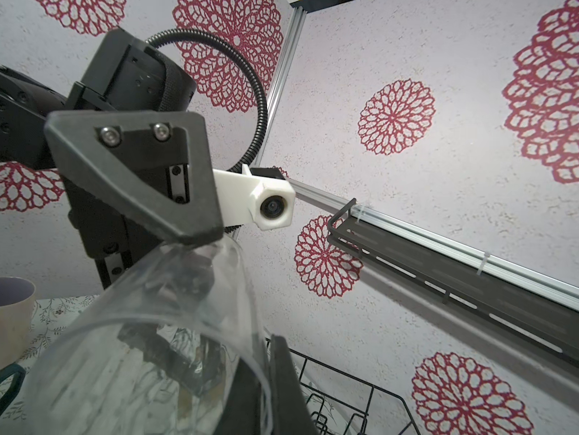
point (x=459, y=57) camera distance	533 millimeters
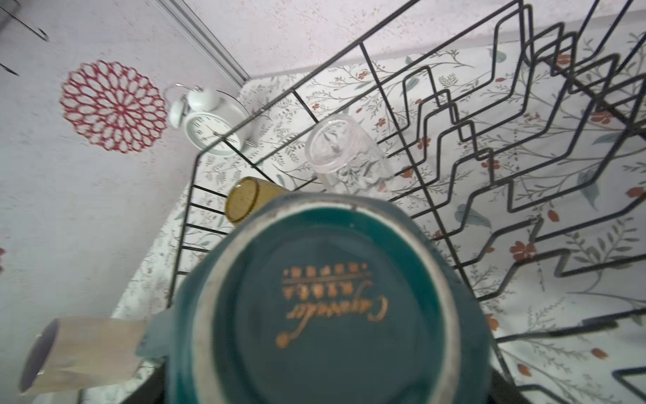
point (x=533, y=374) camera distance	169 millimeters
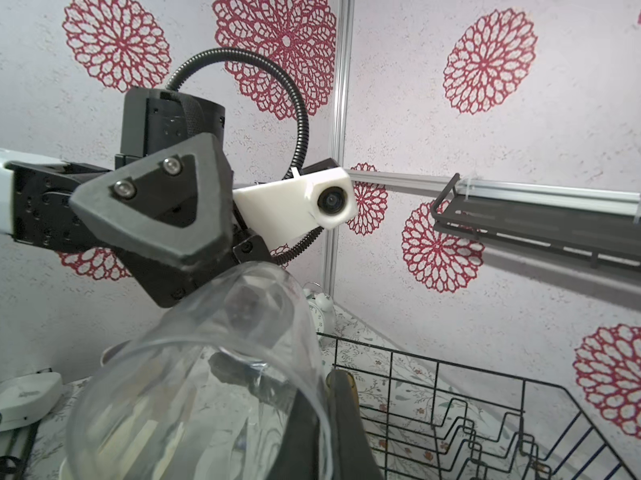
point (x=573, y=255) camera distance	374 millimeters
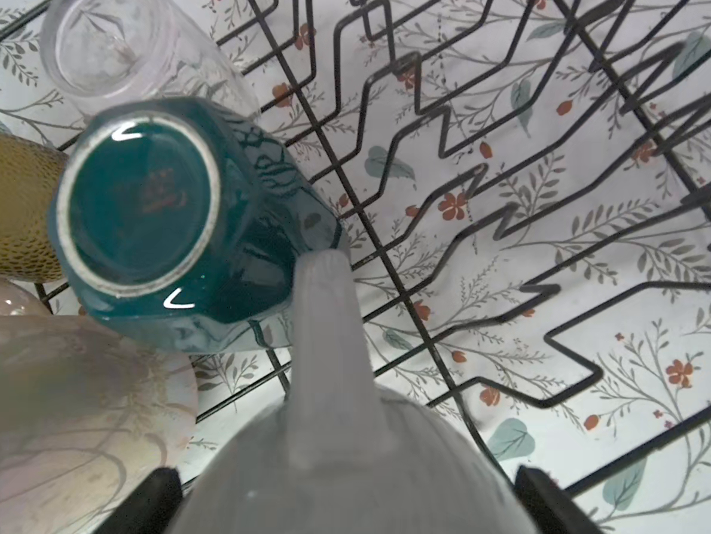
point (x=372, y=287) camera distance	235 millimeters
